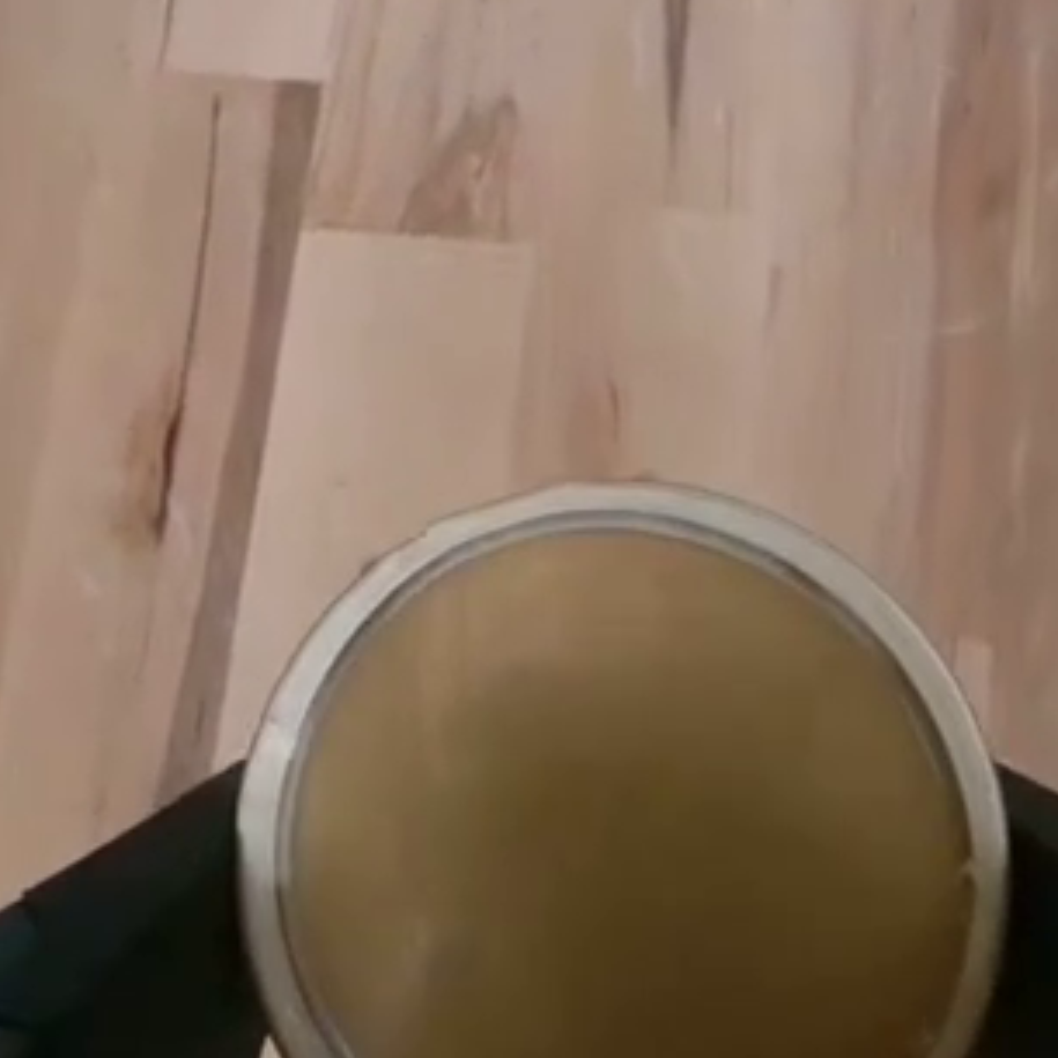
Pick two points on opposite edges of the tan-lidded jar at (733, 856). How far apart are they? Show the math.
True size ≈ 5.8 cm
Opposite edges: (244, 856), (1004, 856)
Apparent size = 1004 - 244 = 760 px
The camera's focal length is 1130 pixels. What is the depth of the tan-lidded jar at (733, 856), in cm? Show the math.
Distance = focal length · true size / apparent size = 1130 · 5.8 / 760 = 8.6 cm
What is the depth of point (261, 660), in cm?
20.5
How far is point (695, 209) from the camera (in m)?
0.213
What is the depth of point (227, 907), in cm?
8.5
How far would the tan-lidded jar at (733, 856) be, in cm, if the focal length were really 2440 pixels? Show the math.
Distance = focal length · true size / apparent size = 2440 · 5.8 / 760 = 18.6 cm
